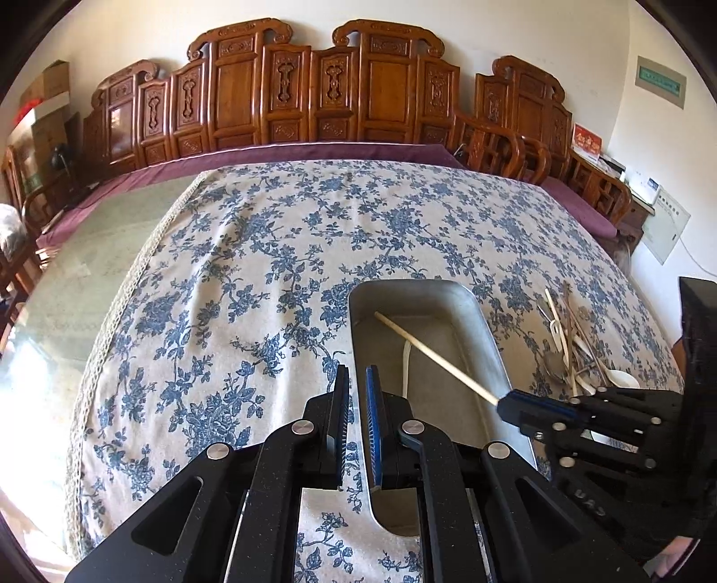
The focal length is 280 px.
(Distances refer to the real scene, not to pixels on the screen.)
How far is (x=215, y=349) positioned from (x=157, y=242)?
0.26 m

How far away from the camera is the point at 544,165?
2.256 feet

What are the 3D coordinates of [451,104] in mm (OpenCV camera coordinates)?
(448, -958, 1006)

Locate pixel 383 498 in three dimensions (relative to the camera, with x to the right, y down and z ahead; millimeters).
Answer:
(19, 147, 173)

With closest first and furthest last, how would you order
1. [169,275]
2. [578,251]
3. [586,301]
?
[169,275] → [586,301] → [578,251]

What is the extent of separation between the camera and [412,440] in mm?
73

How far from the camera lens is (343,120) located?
3.396 ft

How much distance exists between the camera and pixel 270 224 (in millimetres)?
395

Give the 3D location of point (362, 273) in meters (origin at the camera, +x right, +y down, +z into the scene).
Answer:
(0.005, -0.039, 0.334)

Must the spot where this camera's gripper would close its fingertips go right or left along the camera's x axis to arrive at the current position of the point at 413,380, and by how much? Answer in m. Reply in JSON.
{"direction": "right", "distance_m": 0.051}

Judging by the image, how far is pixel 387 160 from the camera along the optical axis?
0.92 m

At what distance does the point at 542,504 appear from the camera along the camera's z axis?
43mm

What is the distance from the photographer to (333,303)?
29.9 centimetres

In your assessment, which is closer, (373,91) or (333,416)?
(333,416)

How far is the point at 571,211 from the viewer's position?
816 millimetres

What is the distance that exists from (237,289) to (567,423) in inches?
13.20

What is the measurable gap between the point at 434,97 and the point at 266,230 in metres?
1.16

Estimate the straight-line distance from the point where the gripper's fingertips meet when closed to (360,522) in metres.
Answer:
0.13

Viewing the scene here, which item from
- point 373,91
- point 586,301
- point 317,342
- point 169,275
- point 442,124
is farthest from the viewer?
point 442,124

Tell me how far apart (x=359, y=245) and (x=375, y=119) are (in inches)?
40.08

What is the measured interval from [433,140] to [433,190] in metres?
0.84

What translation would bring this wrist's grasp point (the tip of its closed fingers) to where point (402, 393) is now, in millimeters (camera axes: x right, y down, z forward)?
(39, 43, 103)

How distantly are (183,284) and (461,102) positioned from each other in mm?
1428

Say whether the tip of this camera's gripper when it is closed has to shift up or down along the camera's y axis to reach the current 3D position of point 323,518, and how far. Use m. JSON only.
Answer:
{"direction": "down", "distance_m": 0.122}

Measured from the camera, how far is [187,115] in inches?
35.08

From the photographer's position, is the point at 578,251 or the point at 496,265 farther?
the point at 578,251

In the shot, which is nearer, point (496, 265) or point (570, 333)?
point (570, 333)
